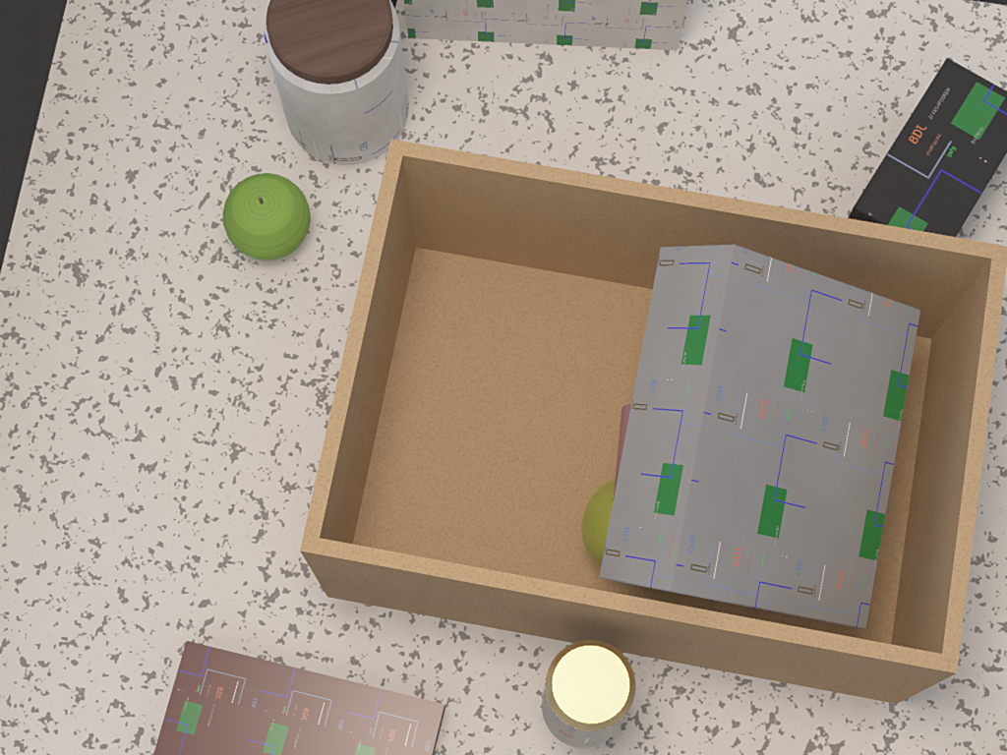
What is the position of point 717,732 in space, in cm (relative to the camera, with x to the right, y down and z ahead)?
(13.9, 23.1, 122.0)

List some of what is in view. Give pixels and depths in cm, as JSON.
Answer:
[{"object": "can", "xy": [587, 693], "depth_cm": 109.4}, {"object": "box", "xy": [760, 435], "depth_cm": 108.0}]

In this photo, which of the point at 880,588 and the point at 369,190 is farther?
the point at 369,190

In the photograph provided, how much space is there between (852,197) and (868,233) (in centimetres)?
19.3

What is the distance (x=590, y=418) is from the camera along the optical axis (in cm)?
127.4

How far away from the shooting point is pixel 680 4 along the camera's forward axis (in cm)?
128.1

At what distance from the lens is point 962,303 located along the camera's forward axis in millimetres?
1197

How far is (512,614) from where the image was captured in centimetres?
116.5

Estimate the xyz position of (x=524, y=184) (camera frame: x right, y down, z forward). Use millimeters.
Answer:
(13, -119, 1154)

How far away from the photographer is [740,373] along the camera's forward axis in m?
1.069

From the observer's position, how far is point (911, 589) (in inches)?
47.07

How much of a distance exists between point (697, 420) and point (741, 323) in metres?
0.062

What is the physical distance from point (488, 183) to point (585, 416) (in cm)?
19.5

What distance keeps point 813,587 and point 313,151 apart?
47.0 centimetres

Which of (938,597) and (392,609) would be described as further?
(392,609)

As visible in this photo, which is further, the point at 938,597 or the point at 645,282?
the point at 645,282

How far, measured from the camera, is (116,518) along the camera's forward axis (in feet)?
4.131

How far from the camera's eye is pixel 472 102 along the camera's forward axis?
1.340 m
